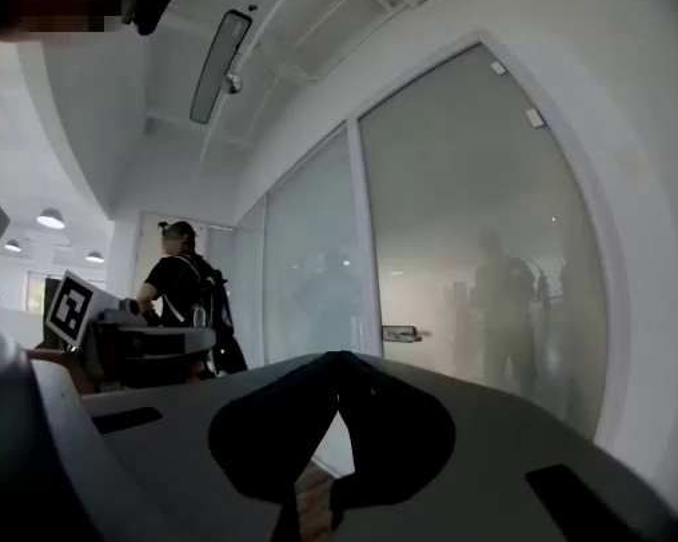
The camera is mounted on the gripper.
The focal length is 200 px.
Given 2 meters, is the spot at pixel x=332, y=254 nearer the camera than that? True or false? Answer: true
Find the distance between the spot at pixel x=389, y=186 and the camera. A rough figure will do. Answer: Depth: 0.90 meters.
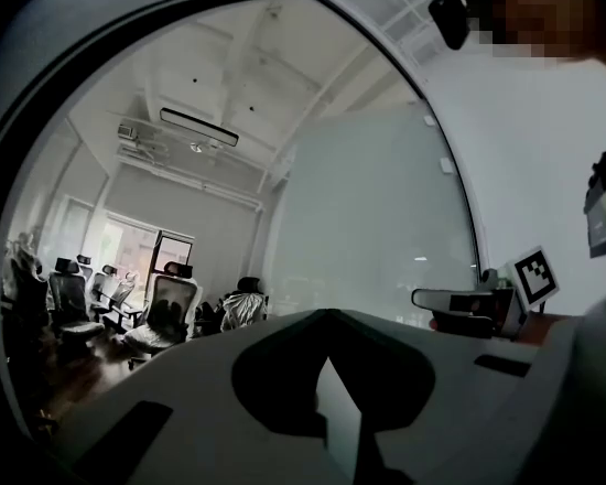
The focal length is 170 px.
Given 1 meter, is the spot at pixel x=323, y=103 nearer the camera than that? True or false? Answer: false
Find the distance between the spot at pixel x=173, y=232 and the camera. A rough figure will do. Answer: Depth: 2.84 meters.
